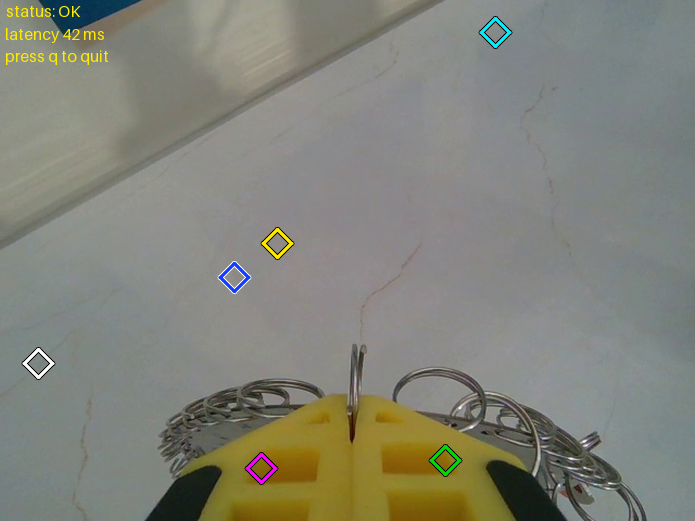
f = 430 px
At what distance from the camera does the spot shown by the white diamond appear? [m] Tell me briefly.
Maybe 0.331 m.
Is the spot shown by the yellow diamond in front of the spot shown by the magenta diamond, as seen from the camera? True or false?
False
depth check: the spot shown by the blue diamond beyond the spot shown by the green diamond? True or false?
True
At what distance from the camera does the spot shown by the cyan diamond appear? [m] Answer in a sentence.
The camera is 0.494 m from the spot shown by the cyan diamond.
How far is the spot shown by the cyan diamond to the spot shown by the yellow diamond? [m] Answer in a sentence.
The distance is about 0.368 m.
